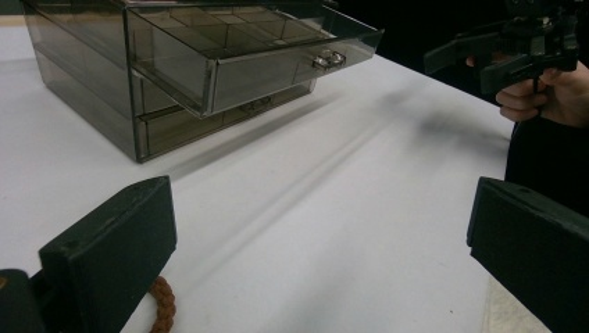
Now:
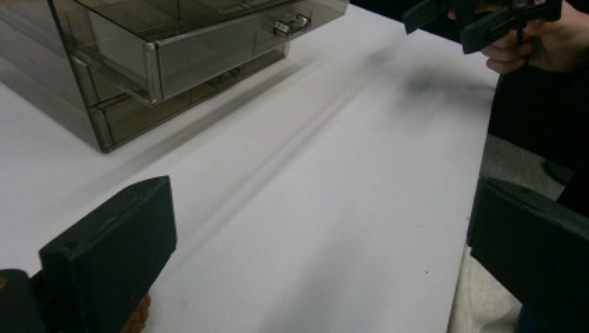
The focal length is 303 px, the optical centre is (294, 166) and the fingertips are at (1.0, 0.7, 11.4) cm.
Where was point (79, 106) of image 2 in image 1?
[126, 115]
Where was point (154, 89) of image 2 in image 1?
[207, 103]
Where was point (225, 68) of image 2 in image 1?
[263, 94]
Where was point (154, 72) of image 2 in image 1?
[211, 87]
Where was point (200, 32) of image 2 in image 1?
[254, 56]
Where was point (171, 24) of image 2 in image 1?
[219, 50]
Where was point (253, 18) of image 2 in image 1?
[296, 51]
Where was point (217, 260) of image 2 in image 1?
[242, 277]
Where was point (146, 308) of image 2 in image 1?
[170, 316]
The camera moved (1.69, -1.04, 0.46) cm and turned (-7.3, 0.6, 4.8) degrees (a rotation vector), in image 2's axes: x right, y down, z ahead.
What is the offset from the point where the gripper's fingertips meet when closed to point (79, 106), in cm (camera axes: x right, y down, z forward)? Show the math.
Match in image 1: (126, 115)
Lens distortion: small
With the camera's turn undone = (126, 115) rotated by (7.3, -0.6, -4.8) degrees = (112, 89)
Shift in x = 112 - 79 = 33 px
Pixels from centre = 112 - 294 = -182 px
Depth = (focal length * move right - pixels from centre * move ahead) / shift = (303 * 1.69 - (-182) * 0.46) / 33 = (512.07 - (-83.72)) / 33 = 595.79 / 33 = 18.1 cm
Right of the camera ~ -13.0 cm
Down from the camera ~ -3.7 cm
Offset = (right, down, depth) - fingertips = (-13.0, -3.7, 18.1) - (1.0, 0.7, 11.4) = (-14.0, -4.4, 6.7) cm
Is that point where the fingertips would close? no
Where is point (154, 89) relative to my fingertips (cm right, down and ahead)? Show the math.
Match in image 1: (207, 103)
Lens distortion: small
With the camera's turn undone = (207, 103) rotated by (7.3, -0.6, -4.8) degrees = (194, 69)
Shift in x = 194 - 154 = 40 px
Pixels from centre = 194 - 294 = -100 px
Depth = (focal length * move right - pixels from centre * move ahead) / shift = (303 * 1.69 - (-100) * 0.46) / 40 = (512.07 - (-46)) / 40 = 558.07 / 40 = 14.0 cm
Right of the camera = (x - centre x) * depth / focal length = (154 - 294) * 14.0 / 303 = -6.5 cm
Down from the camera = (y - centre y) * depth / focal length = (89 - 166) * 14.0 / 303 = -3.6 cm
Offset = (right, down, depth) - fingertips = (-6.5, -3.6, 14.0) - (1.0, 0.7, 11.4) = (-7.5, -4.3, 2.6) cm
Is that point where the fingertips would close? no
